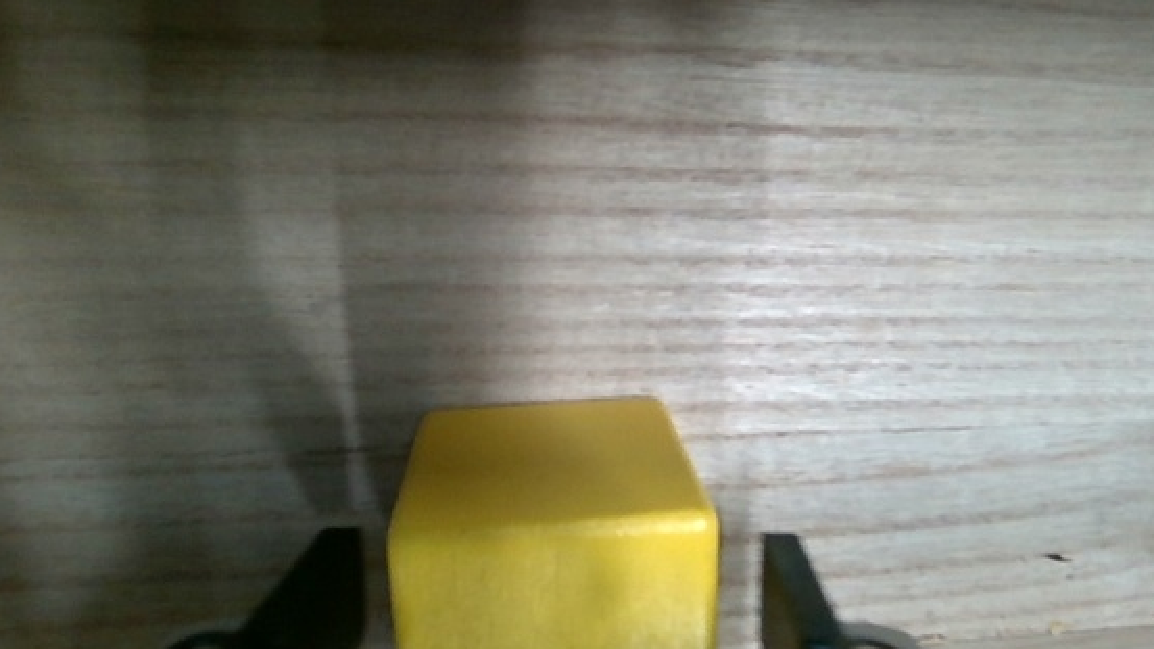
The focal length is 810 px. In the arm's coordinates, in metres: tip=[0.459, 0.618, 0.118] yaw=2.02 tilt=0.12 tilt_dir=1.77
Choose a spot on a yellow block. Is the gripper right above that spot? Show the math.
Yellow block: pixel (554, 537)
Spot straight below the gripper: (567, 564)
Gap right in the picture ≈ -0.004 m
Gap up in the picture ≈ 0.029 m
Picture right, in the arm's axes = (cos(yaw), sin(yaw)) = (cos(2.02), sin(2.02)) = (-0.434, 0.901)
Picture up, in the arm's axes = (-sin(yaw), cos(yaw)) = (-0.901, -0.434)
Move = gap right · picture right + gap up · picture up = -0.004 · (-0.434, 0.901) + 0.029 · (-0.901, -0.434) = (-0.024, -0.016) m
Goal = tip + move = (0.459, 0.618) + (-0.024, -0.016) = (0.435, 0.602) m
Length of the move = √((-0.024)² + (-0.016)²) = 0.029 m
Lined up (within 0.02 m)? 0.029 ≥ 0.02, so no
